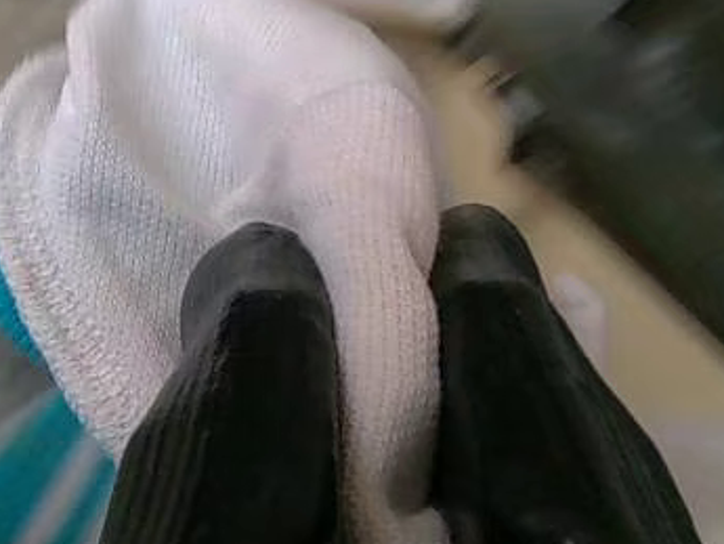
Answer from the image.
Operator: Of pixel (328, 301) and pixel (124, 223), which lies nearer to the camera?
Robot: pixel (328, 301)
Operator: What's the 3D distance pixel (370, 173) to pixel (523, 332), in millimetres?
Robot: ~23mm
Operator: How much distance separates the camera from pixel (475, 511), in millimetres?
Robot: ~62mm
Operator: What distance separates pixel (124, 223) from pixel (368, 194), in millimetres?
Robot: ~36mm
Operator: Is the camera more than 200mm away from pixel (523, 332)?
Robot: no
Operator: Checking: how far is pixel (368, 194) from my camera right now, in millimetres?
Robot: ~80mm
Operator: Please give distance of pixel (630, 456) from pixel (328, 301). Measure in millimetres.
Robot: ~26mm
